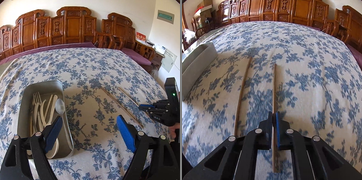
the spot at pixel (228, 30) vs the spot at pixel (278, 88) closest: The spot at pixel (278, 88)
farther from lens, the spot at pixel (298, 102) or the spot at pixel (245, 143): The spot at pixel (298, 102)
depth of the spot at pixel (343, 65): 207 millimeters
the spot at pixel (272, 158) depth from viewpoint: 93 millimeters
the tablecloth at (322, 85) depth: 159 millimeters
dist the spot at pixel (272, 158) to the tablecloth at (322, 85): 165 millimeters
